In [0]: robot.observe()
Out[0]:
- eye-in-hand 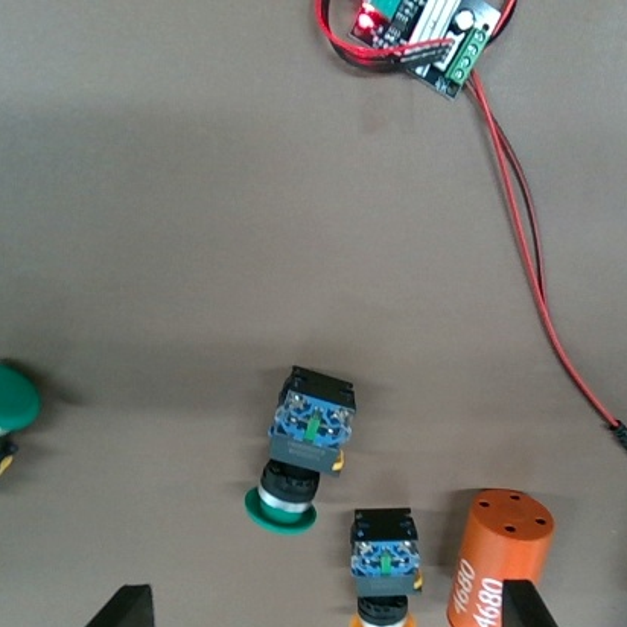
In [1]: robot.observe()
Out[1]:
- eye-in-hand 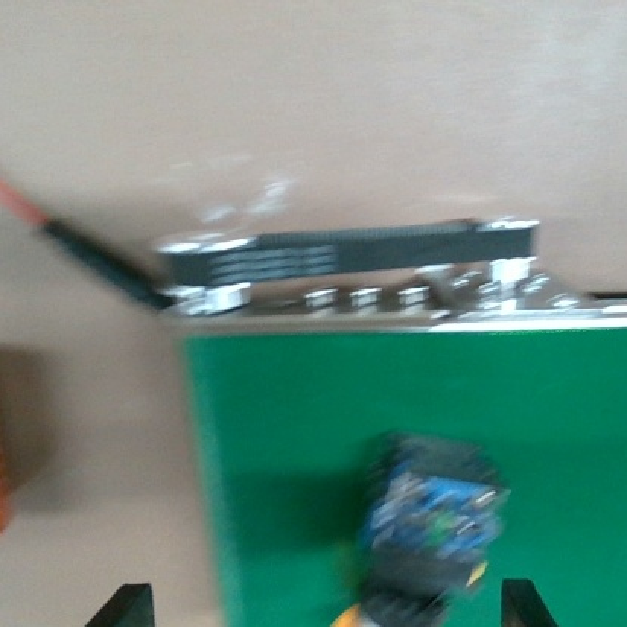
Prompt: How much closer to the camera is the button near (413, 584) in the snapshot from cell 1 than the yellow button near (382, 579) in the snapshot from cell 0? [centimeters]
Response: 13.1 cm

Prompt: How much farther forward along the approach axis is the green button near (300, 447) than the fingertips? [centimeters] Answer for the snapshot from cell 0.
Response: 11.8 cm

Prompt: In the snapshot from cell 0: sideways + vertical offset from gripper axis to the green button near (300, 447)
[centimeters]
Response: left by 2.2 cm and up by 1.6 cm

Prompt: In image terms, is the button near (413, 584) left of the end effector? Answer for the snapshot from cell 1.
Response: nope

